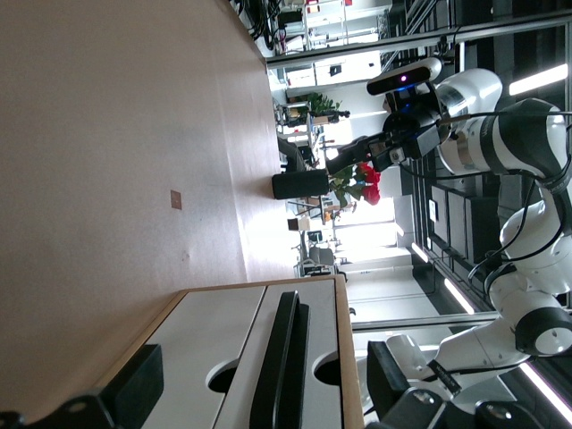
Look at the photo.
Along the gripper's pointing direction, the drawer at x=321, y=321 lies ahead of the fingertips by 15.5 cm.
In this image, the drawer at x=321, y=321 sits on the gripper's right.
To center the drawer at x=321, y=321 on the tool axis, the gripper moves 4.0 cm right and 4.7 cm down.
